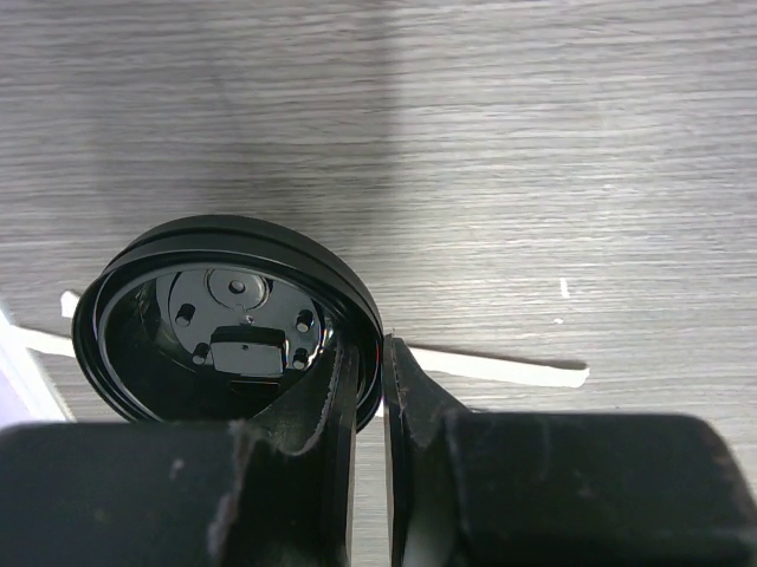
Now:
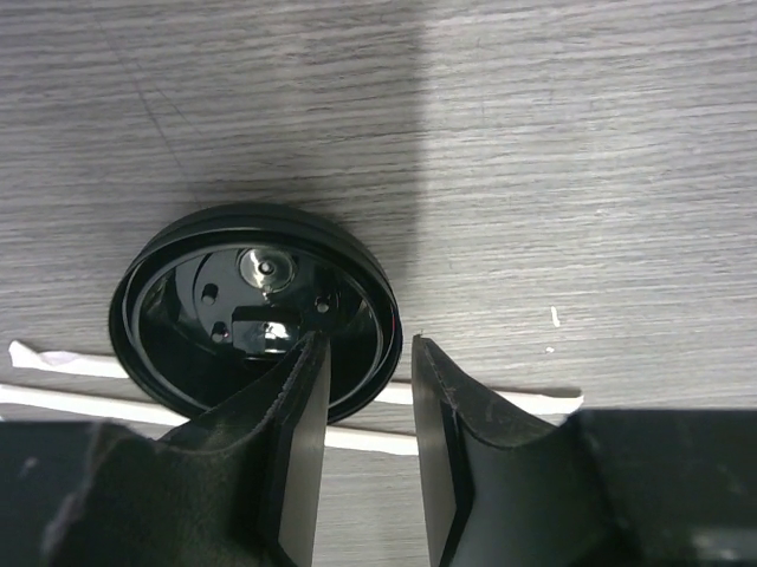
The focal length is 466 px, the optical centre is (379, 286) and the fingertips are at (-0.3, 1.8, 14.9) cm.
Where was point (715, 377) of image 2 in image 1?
[711, 356]
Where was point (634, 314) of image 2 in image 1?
[637, 289]
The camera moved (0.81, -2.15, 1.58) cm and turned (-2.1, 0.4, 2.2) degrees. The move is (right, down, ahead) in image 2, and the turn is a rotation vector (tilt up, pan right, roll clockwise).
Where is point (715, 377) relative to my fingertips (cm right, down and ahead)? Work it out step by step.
Match in image 1: (711, 356)
Lens distortion: small
Without the rotation = (711, 356) rotated by (2.1, -0.4, -2.2) degrees = (707, 326)
Shift in y = 326 - 377 = -51 px
Pixels from centre = 326 - 286 = 40 px
Depth = (focal length * move down - pixels from centre * move ahead) / shift = (466 * (-2.15) - 40 * 1.58) / (-51) = (-1001.9 - 63.2) / (-51) = -1065.1 / (-51) = 20.9 cm
Right of the camera: about 15.3 cm
Down from the camera: about 4.1 cm
From the fingertips = (right, down, depth) - fingertips = (15.3, 4.1, 20.9) - (-0.3, 1.8, 14.9) = (15.6, 2.3, 6.0) cm
Is that point where the fingertips would close? no
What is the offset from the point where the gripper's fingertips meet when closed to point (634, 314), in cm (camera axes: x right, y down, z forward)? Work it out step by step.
Match in image 1: (637, 289)
Lens distortion: small
Without the rotation = (637, 289) rotated by (2.1, -0.4, -2.2) degrees = (633, 262)
Shift in y = 262 - 314 = -52 px
Pixels from centre = 262 - 286 = -24 px
Depth = (focal length * move down - pixels from centre * move ahead) / shift = (466 * (-2.15) - (-24) * 1.58) / (-52) = (-1001.9 - (-37.92)) / (-52) = -963.98 / (-52) = 18.5 cm
Right of the camera = (x - centre x) * depth / focal length = (634 - 379) * 18.5 / 466 = 10.1 cm
Down from the camera = (y - centre y) * depth / focal length = (314 - 286) * 18.5 / 466 = 1.1 cm
From the fingertips = (right, down, depth) - fingertips = (10.1, 1.1, 18.5) - (-0.3, 1.8, 14.9) = (10.4, -0.7, 3.6) cm
Is that point where the fingertips would close? no
